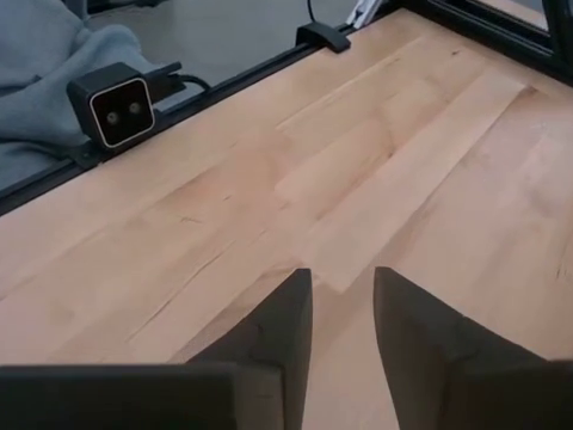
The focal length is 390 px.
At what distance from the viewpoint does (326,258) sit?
0.836ft

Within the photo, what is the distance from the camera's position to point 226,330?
0.220m

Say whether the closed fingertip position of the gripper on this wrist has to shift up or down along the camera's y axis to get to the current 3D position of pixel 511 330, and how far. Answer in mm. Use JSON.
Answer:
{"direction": "down", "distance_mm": 53}

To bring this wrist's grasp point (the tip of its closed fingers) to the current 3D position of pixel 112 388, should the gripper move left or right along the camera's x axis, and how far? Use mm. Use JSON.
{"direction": "left", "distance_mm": 33}

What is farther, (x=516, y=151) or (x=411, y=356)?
(x=516, y=151)

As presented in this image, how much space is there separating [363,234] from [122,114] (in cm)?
18.8

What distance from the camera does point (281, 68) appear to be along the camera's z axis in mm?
389

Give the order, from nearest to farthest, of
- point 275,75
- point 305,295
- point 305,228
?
point 305,295 < point 305,228 < point 275,75

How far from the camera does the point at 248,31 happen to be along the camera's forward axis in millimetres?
2031

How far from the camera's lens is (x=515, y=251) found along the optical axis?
0.272 metres

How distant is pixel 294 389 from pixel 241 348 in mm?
12

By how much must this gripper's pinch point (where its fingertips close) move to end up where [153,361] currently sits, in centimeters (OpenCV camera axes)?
(-8.7, 5.8, 9.9)

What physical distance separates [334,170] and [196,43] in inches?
73.27

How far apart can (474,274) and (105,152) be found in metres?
0.277

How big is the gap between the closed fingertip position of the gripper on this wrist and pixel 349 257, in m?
0.151

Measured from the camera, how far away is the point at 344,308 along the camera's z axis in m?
0.234

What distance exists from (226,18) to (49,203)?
6.959ft

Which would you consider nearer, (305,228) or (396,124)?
(305,228)

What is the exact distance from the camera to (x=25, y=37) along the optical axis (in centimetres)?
56.6

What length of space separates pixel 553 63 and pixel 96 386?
543 mm

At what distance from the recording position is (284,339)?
0.065 metres

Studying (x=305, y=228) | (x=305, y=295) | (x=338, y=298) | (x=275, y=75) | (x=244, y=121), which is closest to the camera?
(x=305, y=295)

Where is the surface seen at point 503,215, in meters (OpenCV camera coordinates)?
(0.170, 0.000, 0.292)

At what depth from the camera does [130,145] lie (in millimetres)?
297

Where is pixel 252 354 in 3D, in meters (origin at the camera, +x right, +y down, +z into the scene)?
(-0.005, 0.022, 0.060)

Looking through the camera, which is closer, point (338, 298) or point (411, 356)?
point (411, 356)

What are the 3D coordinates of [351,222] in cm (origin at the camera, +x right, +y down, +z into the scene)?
(4.7, 0.6, 27.5)
